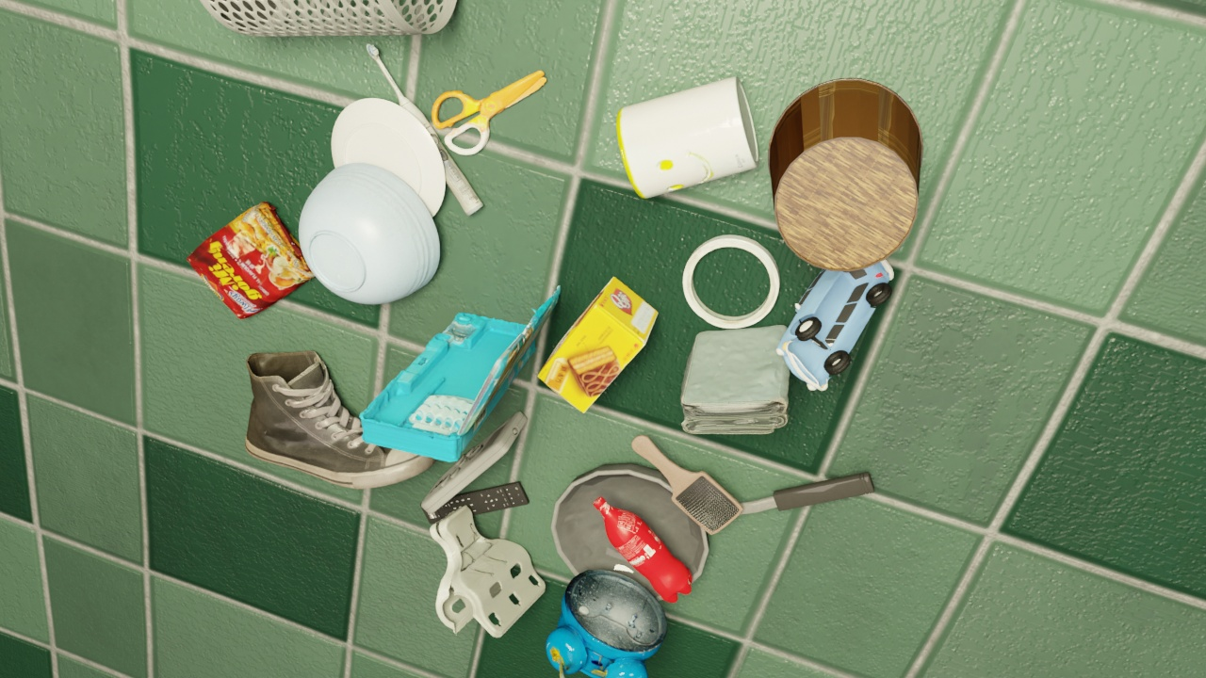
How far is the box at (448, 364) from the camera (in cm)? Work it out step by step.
Endpoints: (559, 286), (405, 451)
True size ≈ 21.4 cm
Size in the image = √((559 - 405)² + (451 - 286)²) = 226 px
Focal length ≈ 860 px
Distance from the camera = focal length · true size / size in the image = 860 · 21.4 / 226 = 81.4 cm
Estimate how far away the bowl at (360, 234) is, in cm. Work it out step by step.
Endpoints: (297, 235), (438, 235)
True size ≈ 14.2 cm
Size in the image = 438 - 297 = 141 px
Distance from the camera = focal length · true size / size in the image = 860 · 14.2 / 141 = 86.6 cm
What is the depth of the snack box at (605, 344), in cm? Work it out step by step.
Endpoints: (640, 296), (558, 394)
True size ≈ 12.7 cm
Size in the image = √((640 - 558)² + (394 - 296)²) = 128 px
Distance from the camera = focal length · true size / size in the image = 860 · 12.7 / 128 = 85.3 cm
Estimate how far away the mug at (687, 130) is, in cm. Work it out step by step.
Endpoints: (621, 158), (752, 122)
True size ≈ 11.9 cm
Size in the image = √((752 - 621)² + (158 - 122)²) = 136 px
Distance from the camera = focal length · true size / size in the image = 860 · 11.9 / 136 = 75.2 cm
